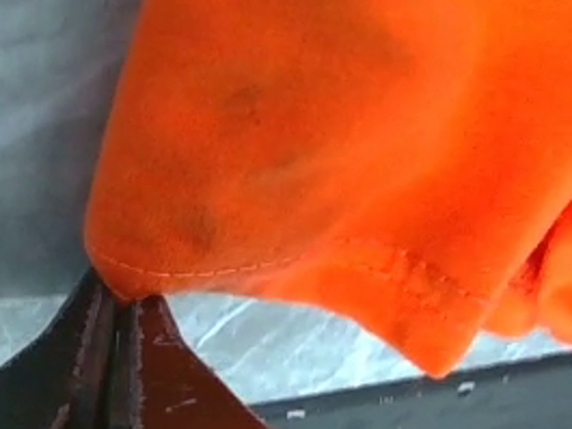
- Say the depth of the surface at <50, 169>.
(A) 6.1 centimeters
(B) 49.4 centimeters
(C) 12.3 centimeters
(D) 24.6 centimeters
- (C)
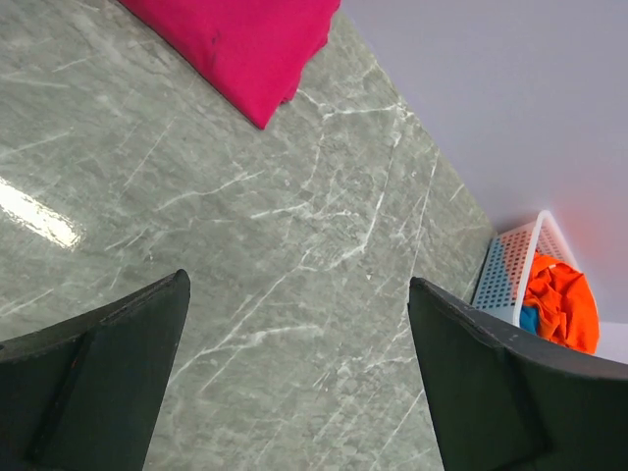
- Say the depth of the surface at <417, 26>.
(A) 89.1 centimeters
(B) 152.7 centimeters
(C) 52.0 centimeters
(D) 30.4 centimeters
- (C)
